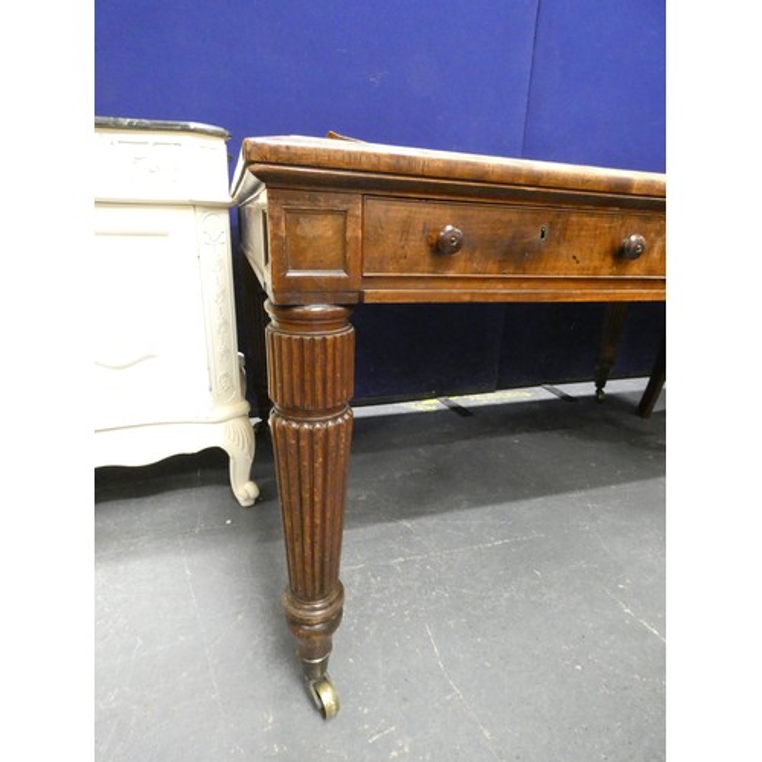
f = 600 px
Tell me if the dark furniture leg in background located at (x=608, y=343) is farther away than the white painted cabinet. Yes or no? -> yes
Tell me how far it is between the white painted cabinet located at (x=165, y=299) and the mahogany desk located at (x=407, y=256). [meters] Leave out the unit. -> 0.68
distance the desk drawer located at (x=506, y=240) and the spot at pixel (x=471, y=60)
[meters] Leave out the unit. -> 1.36
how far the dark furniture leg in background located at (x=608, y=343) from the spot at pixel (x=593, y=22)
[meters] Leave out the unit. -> 1.12
